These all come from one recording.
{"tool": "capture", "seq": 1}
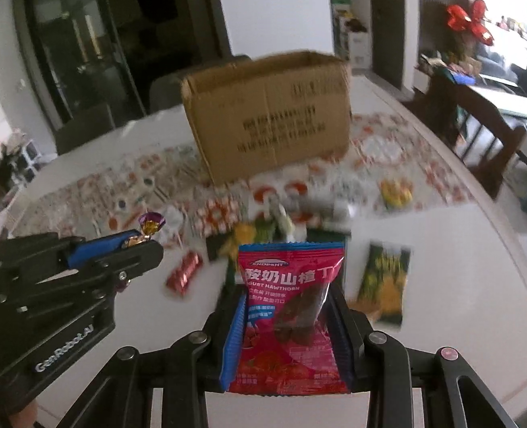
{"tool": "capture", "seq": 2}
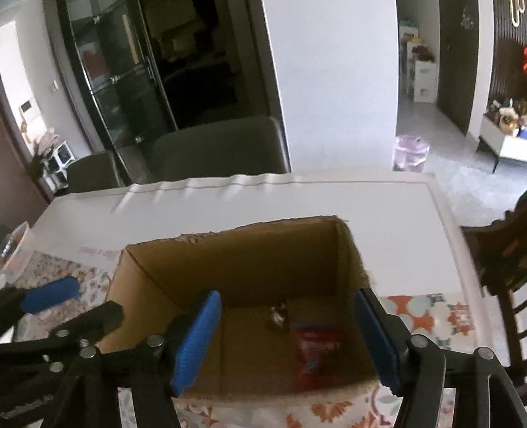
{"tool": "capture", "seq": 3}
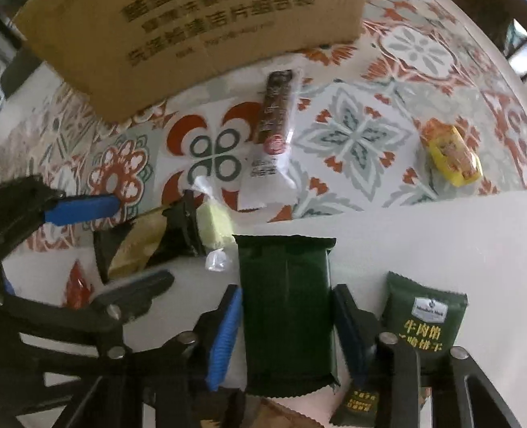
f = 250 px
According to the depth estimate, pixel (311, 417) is 10 centimeters from the camera.
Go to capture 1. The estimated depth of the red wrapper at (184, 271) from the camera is 26 centimeters.
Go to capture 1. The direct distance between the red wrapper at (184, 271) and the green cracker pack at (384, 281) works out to 21 centimeters.
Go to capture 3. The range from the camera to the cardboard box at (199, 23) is 12 centimeters.
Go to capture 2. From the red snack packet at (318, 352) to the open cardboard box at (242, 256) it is 13 centimeters.
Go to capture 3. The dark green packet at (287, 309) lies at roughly 11 centimeters from the camera.
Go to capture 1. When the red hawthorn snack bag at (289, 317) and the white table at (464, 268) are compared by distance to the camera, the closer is the red hawthorn snack bag.
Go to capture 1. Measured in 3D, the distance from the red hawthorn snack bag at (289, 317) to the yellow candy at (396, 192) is 25 centimeters.
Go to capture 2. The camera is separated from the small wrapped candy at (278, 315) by 30 centimeters.
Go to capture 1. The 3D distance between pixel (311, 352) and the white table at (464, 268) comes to 23 centimeters.
